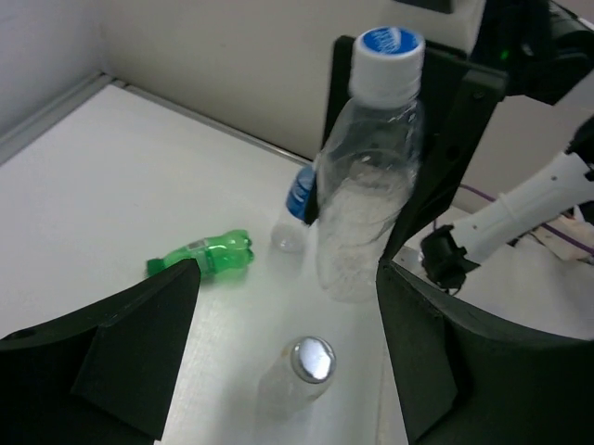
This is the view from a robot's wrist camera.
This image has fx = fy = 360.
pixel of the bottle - column 367, row 195
